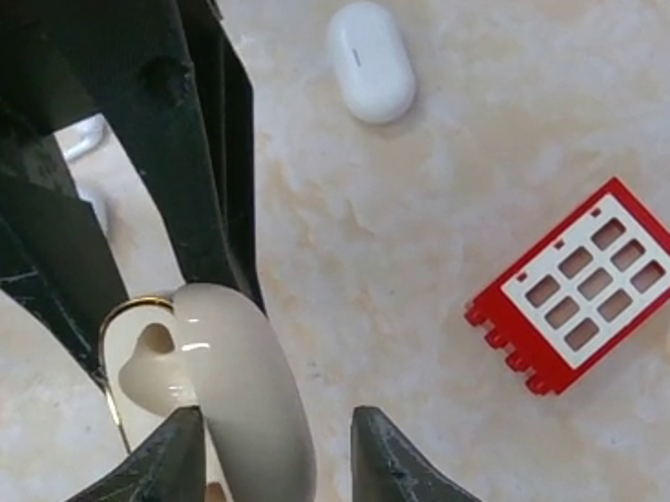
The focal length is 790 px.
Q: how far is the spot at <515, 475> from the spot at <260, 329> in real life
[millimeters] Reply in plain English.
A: About 309 mm.
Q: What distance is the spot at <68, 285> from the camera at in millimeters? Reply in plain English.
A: Close to 160 mm.
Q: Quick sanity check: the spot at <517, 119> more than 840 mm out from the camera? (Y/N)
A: N.
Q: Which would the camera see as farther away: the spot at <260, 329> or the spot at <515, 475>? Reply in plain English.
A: The spot at <515, 475> is further away.
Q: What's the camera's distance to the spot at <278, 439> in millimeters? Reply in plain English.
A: Depth: 140 mm.
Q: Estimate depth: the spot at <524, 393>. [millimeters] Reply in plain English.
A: Close to 423 mm.
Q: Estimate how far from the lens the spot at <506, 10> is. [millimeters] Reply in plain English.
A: The camera is 454 mm from the spot at <506, 10>.
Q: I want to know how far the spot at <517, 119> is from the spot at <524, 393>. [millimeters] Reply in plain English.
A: 150 mm
